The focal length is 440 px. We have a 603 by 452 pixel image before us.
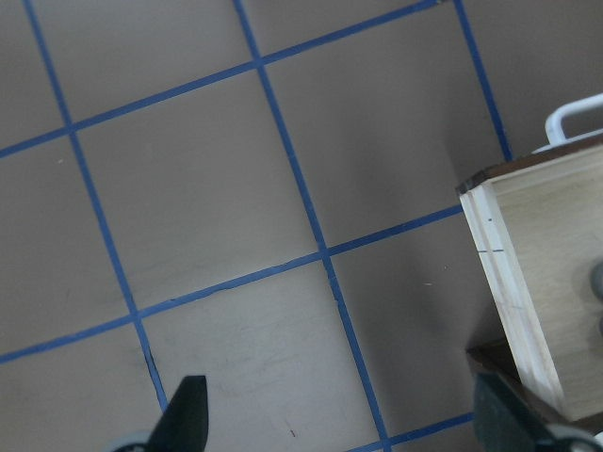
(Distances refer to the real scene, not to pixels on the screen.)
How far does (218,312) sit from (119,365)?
0.456 feet

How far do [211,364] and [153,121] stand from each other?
30.3 centimetres

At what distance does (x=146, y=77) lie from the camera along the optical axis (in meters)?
0.525

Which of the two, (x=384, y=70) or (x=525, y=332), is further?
(x=384, y=70)

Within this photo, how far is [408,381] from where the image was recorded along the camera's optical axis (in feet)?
1.710

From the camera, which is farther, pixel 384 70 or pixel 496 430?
pixel 384 70

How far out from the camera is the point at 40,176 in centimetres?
53.1

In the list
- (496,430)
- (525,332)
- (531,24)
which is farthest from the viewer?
(531,24)

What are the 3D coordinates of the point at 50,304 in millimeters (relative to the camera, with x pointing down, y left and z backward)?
(97, 313, -533)

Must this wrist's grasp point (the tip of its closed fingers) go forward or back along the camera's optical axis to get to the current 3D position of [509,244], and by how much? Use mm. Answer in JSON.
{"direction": "forward", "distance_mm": 193}

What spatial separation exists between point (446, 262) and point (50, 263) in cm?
47.9

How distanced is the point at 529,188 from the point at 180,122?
1.274 ft

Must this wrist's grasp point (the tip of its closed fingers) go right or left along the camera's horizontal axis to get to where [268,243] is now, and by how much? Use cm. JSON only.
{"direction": "left", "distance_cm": 5.7}

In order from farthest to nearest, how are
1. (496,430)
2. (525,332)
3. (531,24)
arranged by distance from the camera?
(531,24) > (525,332) > (496,430)

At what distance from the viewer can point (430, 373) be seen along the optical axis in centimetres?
52.0

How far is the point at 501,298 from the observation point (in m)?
0.389

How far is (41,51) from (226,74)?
0.229 m

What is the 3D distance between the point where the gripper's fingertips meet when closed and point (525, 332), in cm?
26.5

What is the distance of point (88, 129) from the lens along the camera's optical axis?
528 millimetres

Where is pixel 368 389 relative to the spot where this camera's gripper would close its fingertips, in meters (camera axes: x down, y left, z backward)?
(0.139, -0.064, -0.363)

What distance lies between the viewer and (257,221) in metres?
0.523

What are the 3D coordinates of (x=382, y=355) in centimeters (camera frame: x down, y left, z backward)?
(15.6, -9.3, -52.2)

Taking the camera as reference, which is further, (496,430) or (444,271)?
(444,271)

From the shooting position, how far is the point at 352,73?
1.693 feet

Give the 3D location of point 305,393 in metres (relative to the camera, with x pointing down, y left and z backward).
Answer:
(0.203, 0.000, -0.525)

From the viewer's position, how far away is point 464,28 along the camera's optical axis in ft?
1.675

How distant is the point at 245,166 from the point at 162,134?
108 millimetres
